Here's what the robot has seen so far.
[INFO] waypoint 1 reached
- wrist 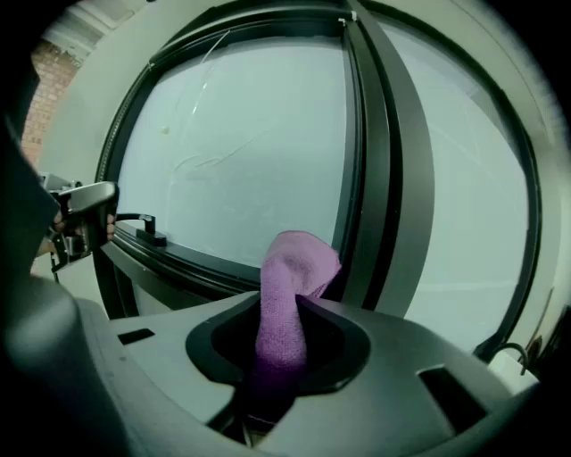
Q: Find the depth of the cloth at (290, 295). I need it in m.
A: 0.092
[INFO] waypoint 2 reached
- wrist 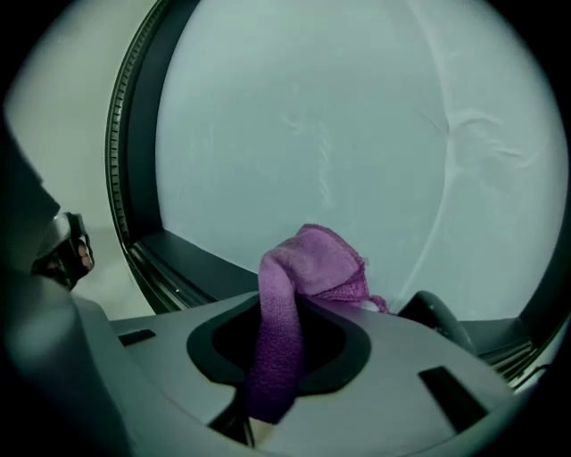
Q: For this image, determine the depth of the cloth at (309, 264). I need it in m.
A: 0.100
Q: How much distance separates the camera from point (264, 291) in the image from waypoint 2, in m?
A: 0.089
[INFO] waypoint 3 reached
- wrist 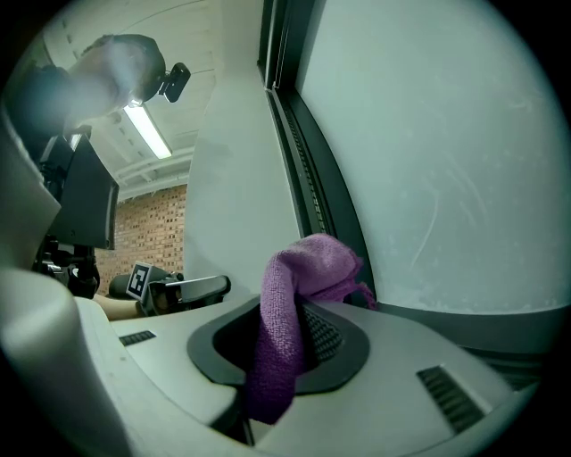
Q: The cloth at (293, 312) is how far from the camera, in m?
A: 0.081
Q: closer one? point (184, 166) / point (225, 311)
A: point (225, 311)
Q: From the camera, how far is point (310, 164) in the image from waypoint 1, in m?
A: 0.219
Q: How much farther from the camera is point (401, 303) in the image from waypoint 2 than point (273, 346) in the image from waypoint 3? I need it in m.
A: 0.032
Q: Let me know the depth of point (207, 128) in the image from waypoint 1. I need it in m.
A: 0.244
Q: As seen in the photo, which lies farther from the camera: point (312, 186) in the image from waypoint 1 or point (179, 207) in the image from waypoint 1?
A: point (179, 207) in the image from waypoint 1
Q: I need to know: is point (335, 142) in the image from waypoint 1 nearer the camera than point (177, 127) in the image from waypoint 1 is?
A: Yes
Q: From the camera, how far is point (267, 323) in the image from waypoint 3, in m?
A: 0.075
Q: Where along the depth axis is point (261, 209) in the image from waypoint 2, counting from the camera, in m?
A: 0.122
